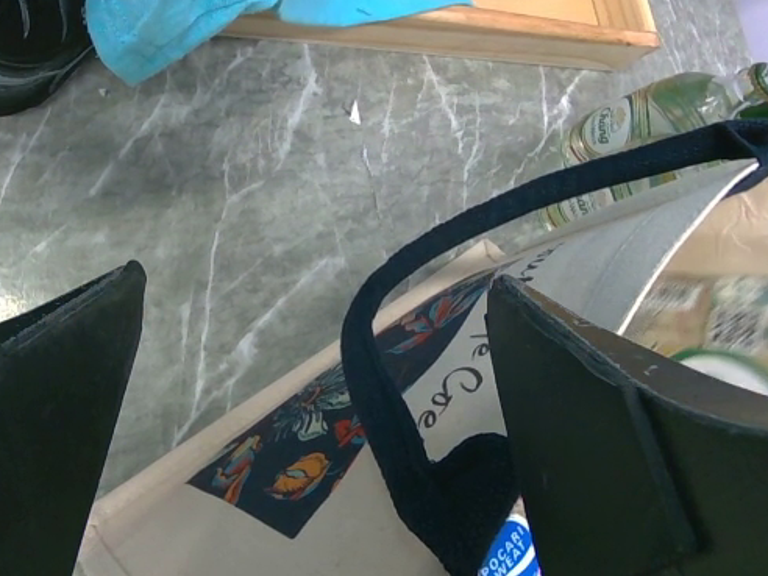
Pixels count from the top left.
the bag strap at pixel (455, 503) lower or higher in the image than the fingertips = lower
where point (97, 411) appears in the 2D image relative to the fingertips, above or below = below
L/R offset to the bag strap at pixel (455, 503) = right: 3.4 centimetres
